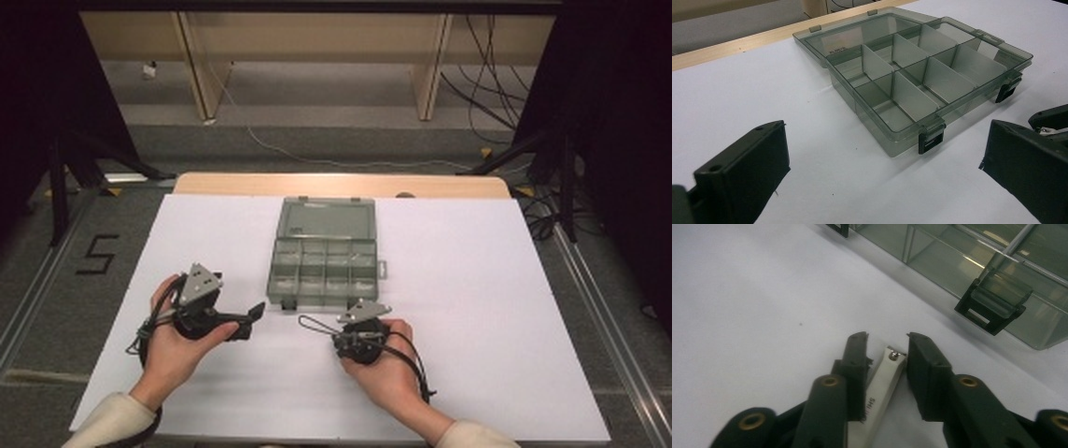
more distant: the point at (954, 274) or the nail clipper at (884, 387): point at (954, 274)
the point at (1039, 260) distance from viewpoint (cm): 13.7
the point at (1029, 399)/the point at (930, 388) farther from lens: point at (1029, 399)
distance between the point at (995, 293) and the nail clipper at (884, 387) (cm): 6.8
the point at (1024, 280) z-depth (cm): 8.7
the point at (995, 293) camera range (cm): 9.5
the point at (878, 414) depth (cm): 7.8
